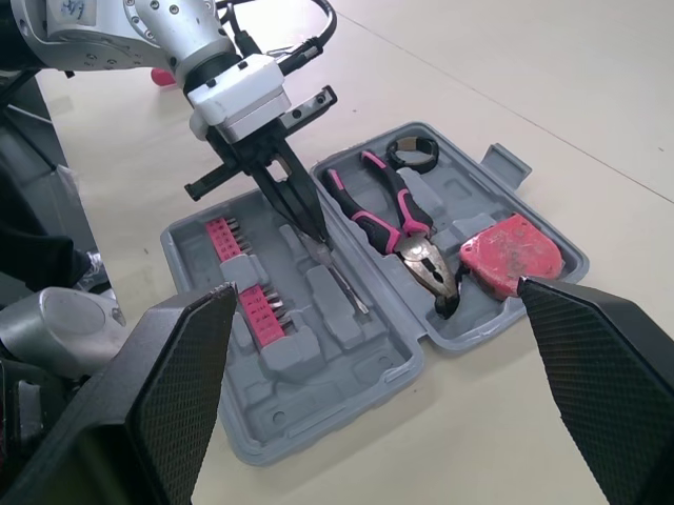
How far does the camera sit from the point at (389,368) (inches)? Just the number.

10

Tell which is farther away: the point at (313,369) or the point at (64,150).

point at (64,150)

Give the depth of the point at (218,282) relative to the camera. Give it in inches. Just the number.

12

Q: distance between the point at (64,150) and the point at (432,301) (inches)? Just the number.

17

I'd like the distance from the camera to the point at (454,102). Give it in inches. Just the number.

17

